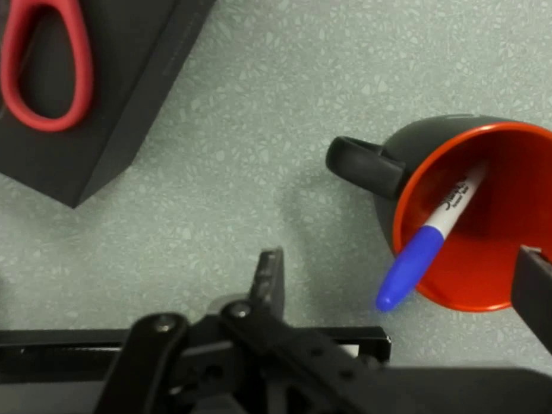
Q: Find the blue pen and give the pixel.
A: (x=413, y=262)
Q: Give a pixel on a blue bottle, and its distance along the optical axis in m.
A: No blue bottle in view, so I can't say.
